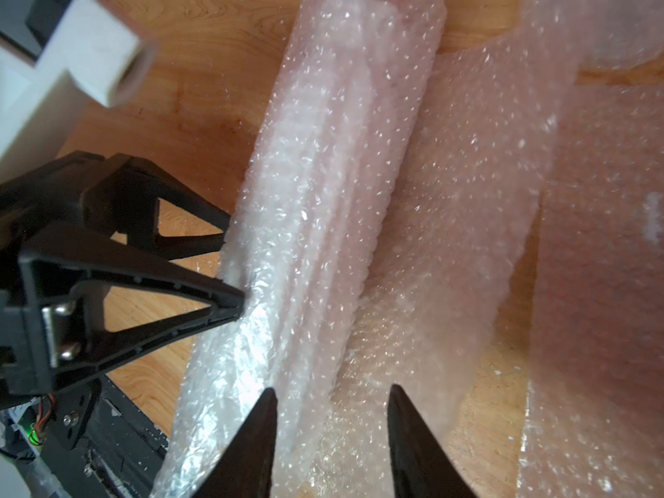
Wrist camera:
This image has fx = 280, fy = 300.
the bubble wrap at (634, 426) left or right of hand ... right
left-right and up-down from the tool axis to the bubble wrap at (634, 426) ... right 6.2 in, down 2.3 in
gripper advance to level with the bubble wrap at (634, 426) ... 1.2 in
